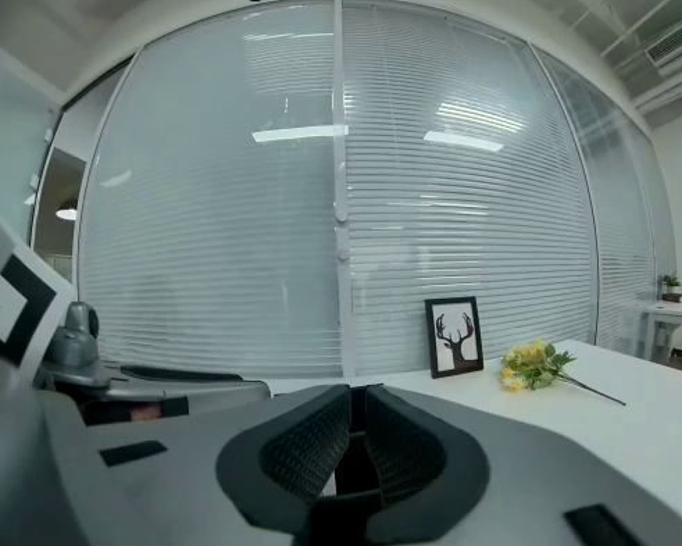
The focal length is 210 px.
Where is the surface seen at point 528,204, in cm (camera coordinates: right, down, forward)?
(62.8, -24.3, 53.9)

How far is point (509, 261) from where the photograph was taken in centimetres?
53.1

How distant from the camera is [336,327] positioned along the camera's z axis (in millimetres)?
525

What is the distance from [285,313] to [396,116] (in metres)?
0.66

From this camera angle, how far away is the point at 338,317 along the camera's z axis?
0.53 metres

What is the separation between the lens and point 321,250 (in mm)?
534

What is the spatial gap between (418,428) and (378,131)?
0.68 m

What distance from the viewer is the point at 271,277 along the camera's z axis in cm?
53.4

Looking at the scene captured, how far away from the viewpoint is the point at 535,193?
0.54 meters

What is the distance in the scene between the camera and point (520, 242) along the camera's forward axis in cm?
53.3

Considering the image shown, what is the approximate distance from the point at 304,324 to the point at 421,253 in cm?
35.9

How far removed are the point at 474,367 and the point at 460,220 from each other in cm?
41.2

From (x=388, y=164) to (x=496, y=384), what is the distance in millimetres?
636

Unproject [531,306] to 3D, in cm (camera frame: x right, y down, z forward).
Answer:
(62.2, 10.3, 52.4)

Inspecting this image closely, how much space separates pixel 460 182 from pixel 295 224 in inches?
19.33

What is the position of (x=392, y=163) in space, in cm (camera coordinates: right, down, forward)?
(13.9, -31.0, 54.3)

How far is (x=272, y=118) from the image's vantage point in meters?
0.55

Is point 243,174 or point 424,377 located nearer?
point 424,377

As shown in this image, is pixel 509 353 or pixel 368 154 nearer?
pixel 509 353

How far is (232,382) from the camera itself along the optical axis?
109 millimetres

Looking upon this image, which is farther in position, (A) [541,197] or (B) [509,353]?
(A) [541,197]
